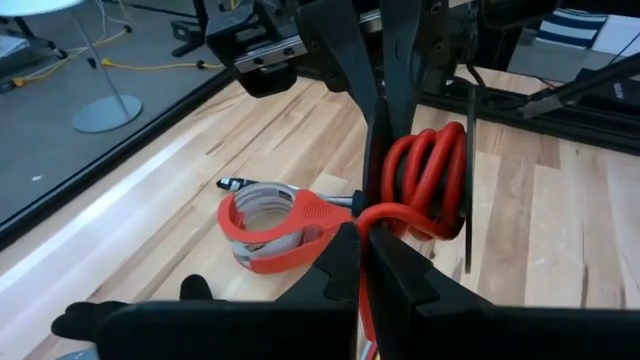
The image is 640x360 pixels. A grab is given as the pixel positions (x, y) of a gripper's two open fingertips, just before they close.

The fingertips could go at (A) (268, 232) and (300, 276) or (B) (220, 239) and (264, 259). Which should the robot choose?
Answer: A

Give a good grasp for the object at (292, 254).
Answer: [[215, 265], [255, 226]]

